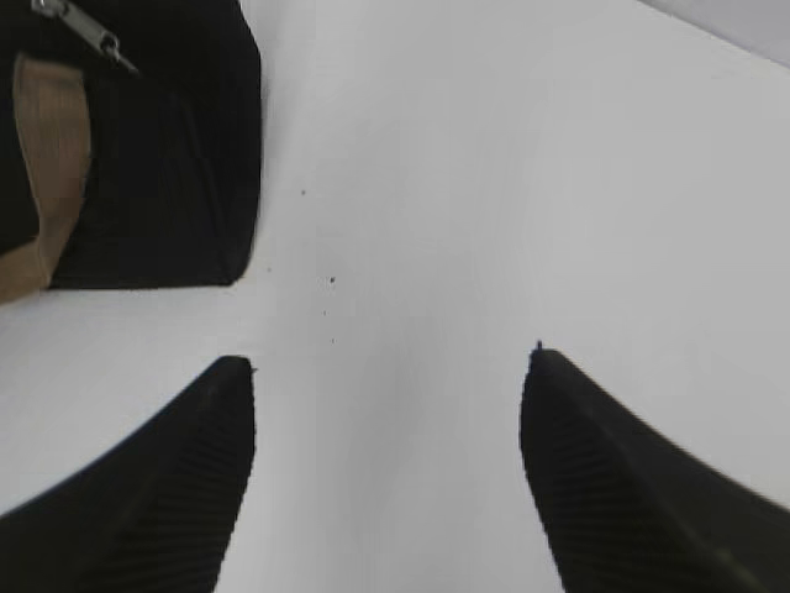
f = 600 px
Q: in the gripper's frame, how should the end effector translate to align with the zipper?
12 cm to the left / 6 cm up
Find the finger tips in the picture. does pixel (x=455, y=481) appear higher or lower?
lower
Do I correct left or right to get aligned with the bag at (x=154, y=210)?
left
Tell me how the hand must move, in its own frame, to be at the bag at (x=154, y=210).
12 cm to the left / 3 cm down / 21 cm forward
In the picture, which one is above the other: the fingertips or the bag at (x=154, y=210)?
the bag at (x=154, y=210)
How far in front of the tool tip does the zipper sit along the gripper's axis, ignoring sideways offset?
roughly 17 cm
